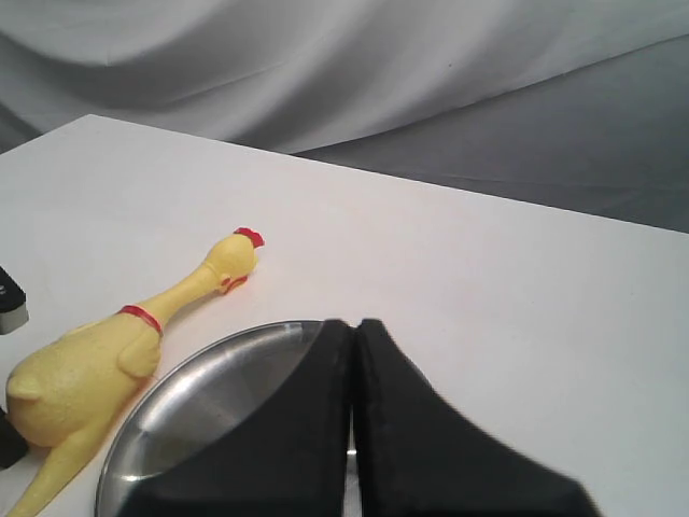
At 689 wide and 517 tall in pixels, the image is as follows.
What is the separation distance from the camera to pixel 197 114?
1.311 m

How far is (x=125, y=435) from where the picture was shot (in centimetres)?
43.3

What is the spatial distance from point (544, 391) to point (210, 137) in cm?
107.5

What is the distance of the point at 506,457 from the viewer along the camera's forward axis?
64mm

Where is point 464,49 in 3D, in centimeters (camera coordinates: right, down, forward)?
(20.4, -31.7, 90.2)

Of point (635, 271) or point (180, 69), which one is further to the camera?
point (180, 69)

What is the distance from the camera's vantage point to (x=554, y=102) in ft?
2.932

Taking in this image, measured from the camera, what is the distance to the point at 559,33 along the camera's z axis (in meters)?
0.828

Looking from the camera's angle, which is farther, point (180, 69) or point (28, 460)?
point (180, 69)

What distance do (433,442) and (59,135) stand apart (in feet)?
3.596

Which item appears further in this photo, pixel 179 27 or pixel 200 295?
pixel 179 27

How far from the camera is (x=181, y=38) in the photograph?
3.852 feet

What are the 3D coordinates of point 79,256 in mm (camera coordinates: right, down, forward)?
(-331, 25, 670)

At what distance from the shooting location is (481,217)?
66.8 cm

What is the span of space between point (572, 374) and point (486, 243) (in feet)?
0.639

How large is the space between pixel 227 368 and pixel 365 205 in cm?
30.9

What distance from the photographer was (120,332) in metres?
0.452
